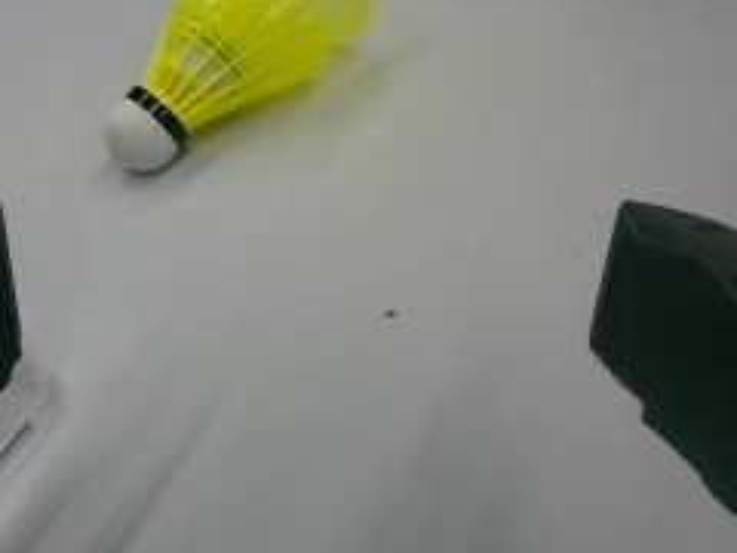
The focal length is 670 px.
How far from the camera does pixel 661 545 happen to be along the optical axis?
14.9cm

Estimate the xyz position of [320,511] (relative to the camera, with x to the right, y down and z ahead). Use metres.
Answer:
(-0.011, 0.054, 0.154)

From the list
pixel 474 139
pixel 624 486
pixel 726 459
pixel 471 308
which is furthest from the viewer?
pixel 474 139

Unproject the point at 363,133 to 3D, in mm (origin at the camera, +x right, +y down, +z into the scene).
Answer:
(-3, -52, 243)

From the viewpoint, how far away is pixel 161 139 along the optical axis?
0.225m

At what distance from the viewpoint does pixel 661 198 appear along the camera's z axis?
0.215m

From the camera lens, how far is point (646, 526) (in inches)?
5.96

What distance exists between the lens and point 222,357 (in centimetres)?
18.2

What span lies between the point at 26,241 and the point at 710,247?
0.206 m

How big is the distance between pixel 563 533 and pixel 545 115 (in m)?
0.145

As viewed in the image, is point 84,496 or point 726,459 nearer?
point 726,459

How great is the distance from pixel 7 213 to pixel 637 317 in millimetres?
215

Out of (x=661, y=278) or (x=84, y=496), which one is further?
(x=84, y=496)

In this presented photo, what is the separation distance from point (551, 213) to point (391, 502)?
10.3 cm

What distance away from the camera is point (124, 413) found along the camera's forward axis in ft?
0.562

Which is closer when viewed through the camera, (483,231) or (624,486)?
(624,486)

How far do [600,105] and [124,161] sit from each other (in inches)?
6.63

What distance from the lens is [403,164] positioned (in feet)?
0.757

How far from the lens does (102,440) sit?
166 mm

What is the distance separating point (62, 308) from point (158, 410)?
0.170 ft

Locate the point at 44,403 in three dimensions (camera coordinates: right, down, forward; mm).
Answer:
(-89, 35, 173)

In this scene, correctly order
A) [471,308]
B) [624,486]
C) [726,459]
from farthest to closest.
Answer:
1. [471,308]
2. [624,486]
3. [726,459]

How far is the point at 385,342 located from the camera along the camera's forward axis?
0.603ft
